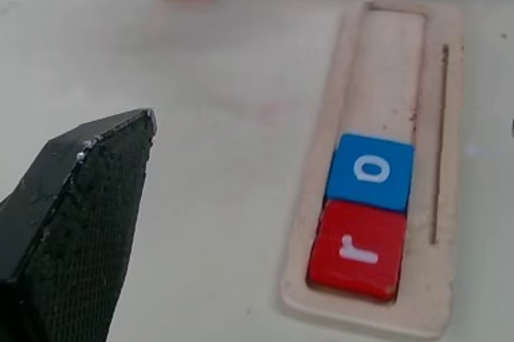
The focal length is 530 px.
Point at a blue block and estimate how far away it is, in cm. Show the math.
Location: (372, 168)
Opposite edges: (332, 164), (411, 179)
Size in pixels = √((411 - 332)² + (179 - 164)²) = 80 px
Real size ≈ 3.1 cm
Depth = focal length · real size / size in pixels = 530 · 3.1 / 80 = 20.5 cm
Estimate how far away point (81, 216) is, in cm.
7.0
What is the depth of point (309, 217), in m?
0.198
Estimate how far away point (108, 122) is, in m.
0.086
